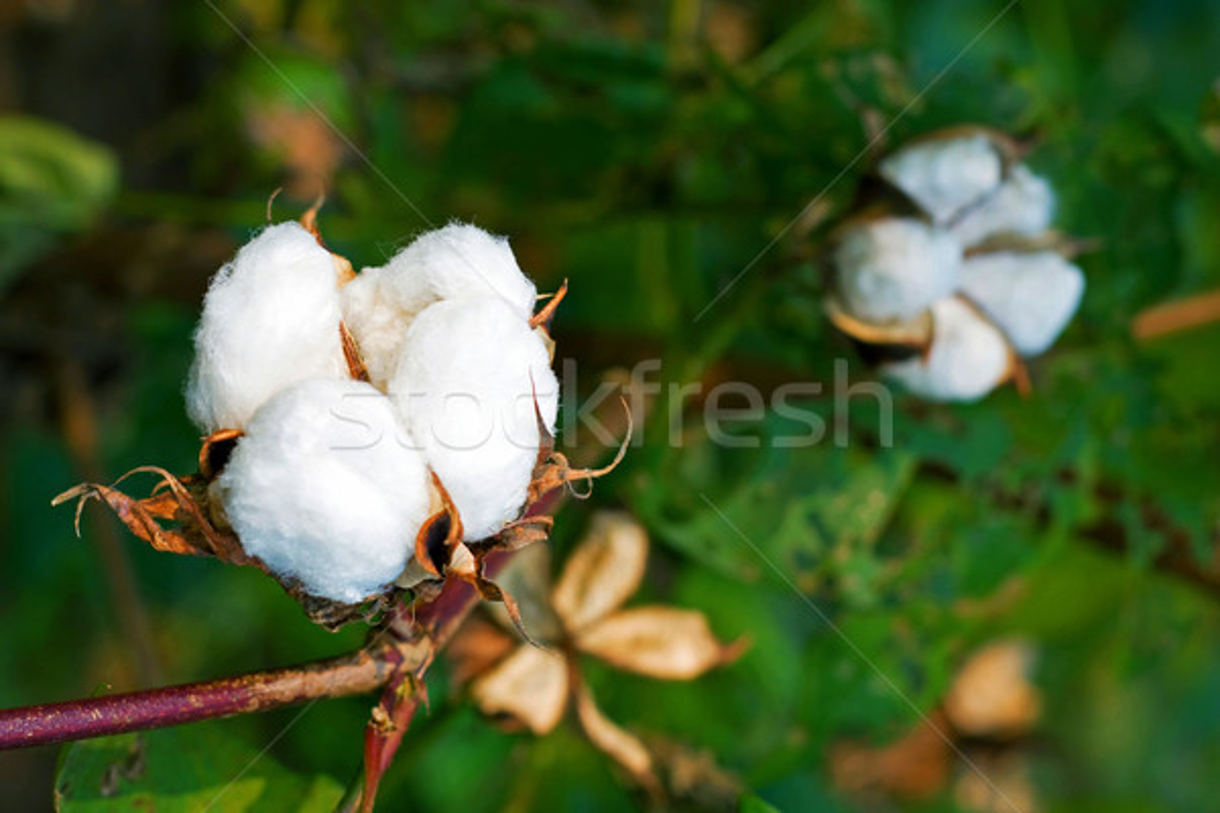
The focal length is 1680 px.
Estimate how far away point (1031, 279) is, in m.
0.393
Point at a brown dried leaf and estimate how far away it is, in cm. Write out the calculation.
Pixel: (165, 511)
Edges: (72, 488), (255, 559)
Apparent size = √((255 - 72)² + (559 - 488)²) = 196 px
True size ≈ 3.3 cm
Depth = focal length · true size / apparent size = 1680 · 3.3 / 196 = 28.3 cm
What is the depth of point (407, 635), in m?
0.300
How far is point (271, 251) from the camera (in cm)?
28.7
